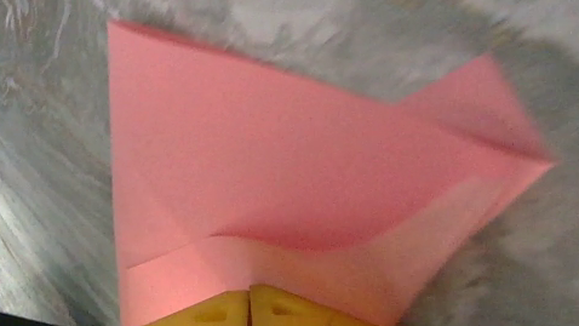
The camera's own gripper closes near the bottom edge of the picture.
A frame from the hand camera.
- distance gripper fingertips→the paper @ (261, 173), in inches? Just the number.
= 1.1
